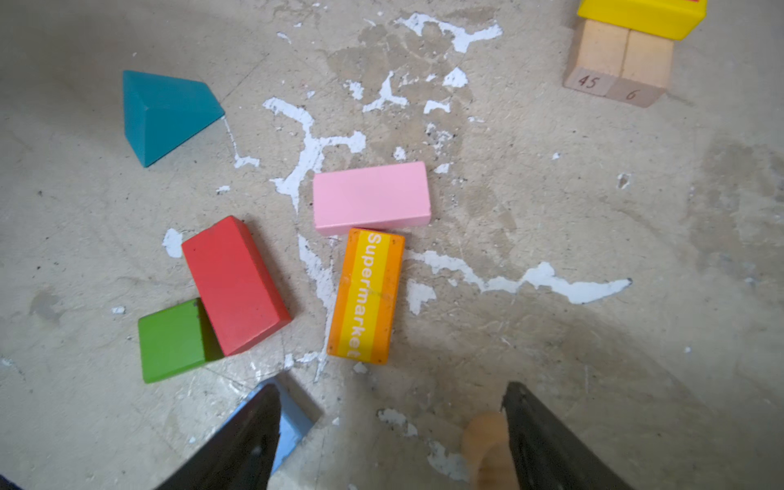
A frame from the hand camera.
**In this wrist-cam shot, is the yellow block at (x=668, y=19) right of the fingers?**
yes

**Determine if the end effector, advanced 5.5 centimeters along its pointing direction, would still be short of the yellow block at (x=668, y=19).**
yes

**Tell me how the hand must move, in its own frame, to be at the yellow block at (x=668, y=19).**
14.9 centimeters to the right, 12.1 centimeters up, 11.7 centimeters forward

